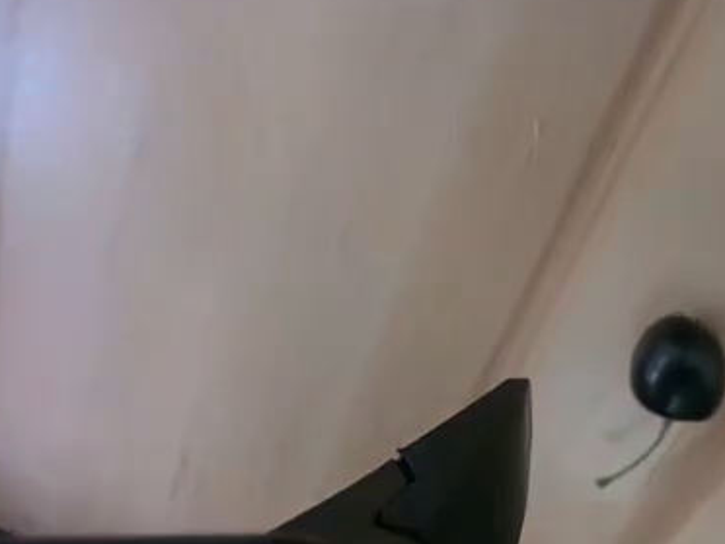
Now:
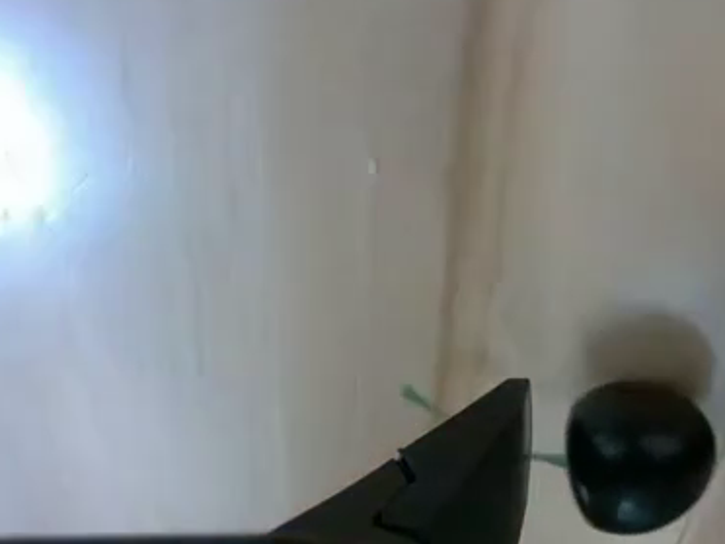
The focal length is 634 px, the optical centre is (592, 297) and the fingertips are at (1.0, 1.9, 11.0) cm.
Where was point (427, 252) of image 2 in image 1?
[549, 207]
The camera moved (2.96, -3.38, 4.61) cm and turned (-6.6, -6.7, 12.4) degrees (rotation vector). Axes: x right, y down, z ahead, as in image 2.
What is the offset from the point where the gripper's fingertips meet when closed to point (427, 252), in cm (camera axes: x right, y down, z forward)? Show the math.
Same point in image 1: (549, 207)
Lens distortion: small
With the camera's turn undone = (549, 207) rotated by (6.6, 6.7, -12.4) degrees = (596, 135)
Parallax in x = 596 - 427 = 169 px
Pixels from centre = 596 - 592 = 4 px
Depth = (focal length × move right - pixels from centre × move ahead) / parallax = (634 × 2.96 - 4 × 4.61) / 169 = (1876.64 - 18.44) / 169 = 1858.2 / 169 = 11.0 cm
Right of the camera = (x - centre x) × depth / focal length = (427 - 592) × 11.0 / 634 = -2.9 cm
Down from the camera = (y - centre y) × depth / focal length = (252 - 297) × 11.0 / 634 = -0.8 cm
From the fingertips = (right, down, depth) - fingertips = (-2.9, -0.8, 11.0) - (1.0, 1.9, 11.0) = (-3.9, -2.7, 0.0) cm
Is that point where the fingertips would close? no
